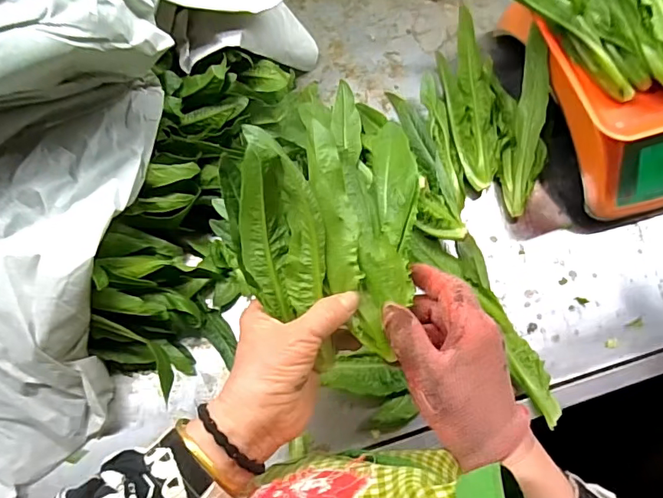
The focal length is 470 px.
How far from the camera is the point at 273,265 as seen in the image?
346mm

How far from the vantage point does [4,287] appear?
1.300 ft

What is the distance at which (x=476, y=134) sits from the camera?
1.760ft

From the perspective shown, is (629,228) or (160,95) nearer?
(160,95)

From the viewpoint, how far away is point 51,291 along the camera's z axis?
389 millimetres

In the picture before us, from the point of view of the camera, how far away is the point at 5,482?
43.6 centimetres

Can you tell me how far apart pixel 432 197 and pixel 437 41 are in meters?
0.238

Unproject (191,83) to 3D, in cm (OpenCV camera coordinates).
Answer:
(-13.9, -16.5, 47.0)

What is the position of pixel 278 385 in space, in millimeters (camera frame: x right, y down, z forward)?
(-34, 88, 303)

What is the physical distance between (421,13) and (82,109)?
1.439 ft

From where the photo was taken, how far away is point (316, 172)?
34.5 cm

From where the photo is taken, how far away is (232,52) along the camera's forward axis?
1.561ft

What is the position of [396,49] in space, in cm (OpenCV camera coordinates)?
(8.4, -25.9, 61.0)

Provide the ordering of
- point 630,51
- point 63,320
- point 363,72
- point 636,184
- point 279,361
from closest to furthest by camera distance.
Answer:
point 279,361 < point 63,320 < point 630,51 < point 636,184 < point 363,72

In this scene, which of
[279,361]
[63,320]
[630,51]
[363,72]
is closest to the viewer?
[279,361]

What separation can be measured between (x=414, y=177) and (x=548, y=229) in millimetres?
274

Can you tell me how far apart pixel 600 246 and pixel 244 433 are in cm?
45.3

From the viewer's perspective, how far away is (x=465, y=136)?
0.543m

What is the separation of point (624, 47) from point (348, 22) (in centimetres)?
32.5

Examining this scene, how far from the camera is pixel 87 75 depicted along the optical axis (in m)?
0.408

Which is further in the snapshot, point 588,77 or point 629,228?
point 629,228

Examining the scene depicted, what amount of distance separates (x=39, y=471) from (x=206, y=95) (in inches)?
15.59

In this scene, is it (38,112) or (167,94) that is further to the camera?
(167,94)
